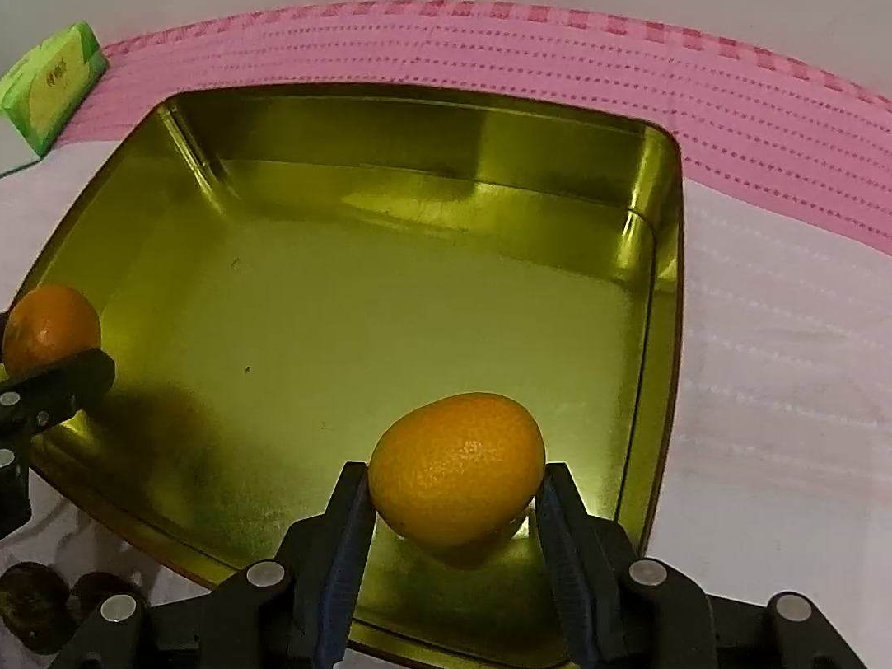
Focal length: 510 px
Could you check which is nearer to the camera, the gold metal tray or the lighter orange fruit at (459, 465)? The lighter orange fruit
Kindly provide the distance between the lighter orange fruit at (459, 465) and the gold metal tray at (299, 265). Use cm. 13.1 cm
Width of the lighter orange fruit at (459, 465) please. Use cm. 3.9 cm
